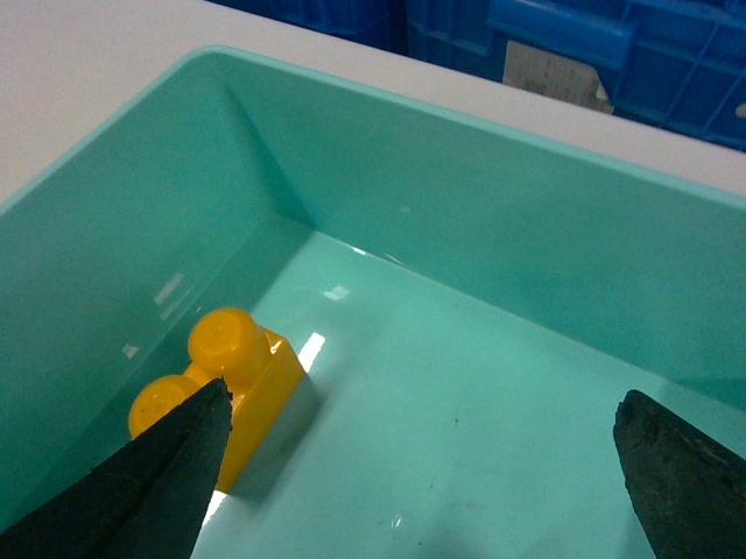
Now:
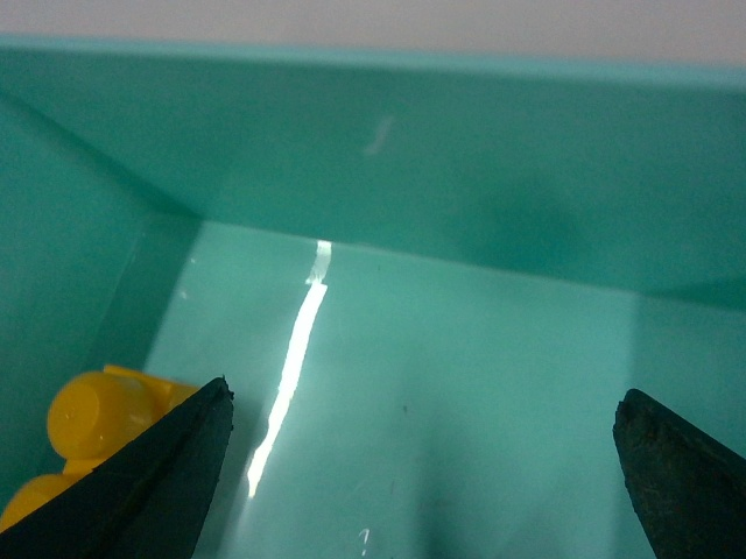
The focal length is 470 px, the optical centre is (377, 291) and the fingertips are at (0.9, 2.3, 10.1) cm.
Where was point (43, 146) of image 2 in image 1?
[231, 131]
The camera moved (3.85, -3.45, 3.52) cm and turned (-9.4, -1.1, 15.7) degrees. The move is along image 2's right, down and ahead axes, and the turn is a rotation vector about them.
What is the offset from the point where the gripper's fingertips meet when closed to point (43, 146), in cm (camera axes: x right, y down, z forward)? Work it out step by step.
In image 1: (231, 131)
Lens distortion: small
Corrected for the turn = (231, 131) rotated by (9.4, 1.1, -15.7) degrees = (181, 90)
Shift in x = 181 - 43 = 138 px
Pixels from centre = 181 - 377 = -196 px
Depth = (focal length × move right - pixels from centre × move ahead) / shift = (470 × 3.85 - (-196) × 3.52) / 138 = (1809.5 - (-689.92)) / 138 = 2499.42 / 138 = 18.1 cm
Right of the camera = (x - centre x) × depth / focal length = (43 - 377) × 18.1 / 470 = -12.9 cm
Down from the camera = (y - centre y) × depth / focal length = (146 - 291) × 18.1 / 470 = -5.6 cm
Offset = (right, down, depth) - fingertips = (-12.9, -5.6, 18.1) - (0.9, 2.3, 10.1) = (-13.8, -7.9, 8.0) cm
Between the fingers? no
